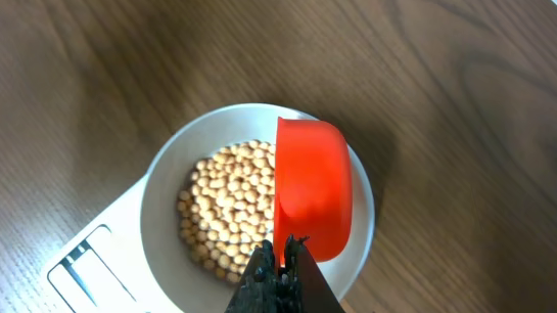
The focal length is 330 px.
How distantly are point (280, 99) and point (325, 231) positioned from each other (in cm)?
16.4

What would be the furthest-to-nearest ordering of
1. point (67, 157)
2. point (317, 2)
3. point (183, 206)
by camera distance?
1. point (317, 2)
2. point (67, 157)
3. point (183, 206)

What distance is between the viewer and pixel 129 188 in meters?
0.250

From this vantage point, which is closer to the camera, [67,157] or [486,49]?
[67,157]

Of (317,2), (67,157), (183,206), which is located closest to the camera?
(183,206)

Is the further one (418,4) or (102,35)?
(418,4)

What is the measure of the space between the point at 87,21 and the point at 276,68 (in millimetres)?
160

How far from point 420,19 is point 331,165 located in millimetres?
227

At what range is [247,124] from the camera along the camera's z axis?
196 millimetres

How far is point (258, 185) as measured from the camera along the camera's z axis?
209mm

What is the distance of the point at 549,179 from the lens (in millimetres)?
279

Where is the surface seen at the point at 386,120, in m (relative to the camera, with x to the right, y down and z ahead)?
(0.089, -0.030, 0.274)

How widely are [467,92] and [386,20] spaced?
92 mm

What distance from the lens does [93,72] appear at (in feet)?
0.854

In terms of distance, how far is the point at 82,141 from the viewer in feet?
0.826

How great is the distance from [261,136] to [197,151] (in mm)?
40

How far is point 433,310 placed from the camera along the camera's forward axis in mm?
255

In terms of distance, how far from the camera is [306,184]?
4.92 inches

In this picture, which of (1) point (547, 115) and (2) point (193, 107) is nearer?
(2) point (193, 107)

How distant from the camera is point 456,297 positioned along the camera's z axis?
0.847 ft

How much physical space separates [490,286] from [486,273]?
0.033ft

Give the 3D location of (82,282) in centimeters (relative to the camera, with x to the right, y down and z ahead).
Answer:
(-13.4, 8.6, 22.2)

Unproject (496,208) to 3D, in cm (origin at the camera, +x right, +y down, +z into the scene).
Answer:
(17.6, 4.2, 27.1)
